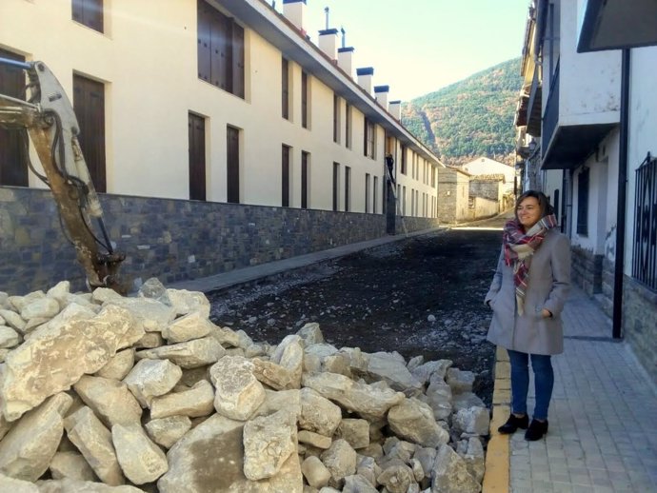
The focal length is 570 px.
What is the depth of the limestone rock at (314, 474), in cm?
326.0
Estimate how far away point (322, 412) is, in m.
3.541
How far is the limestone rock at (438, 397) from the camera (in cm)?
459.4
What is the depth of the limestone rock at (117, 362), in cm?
360.4
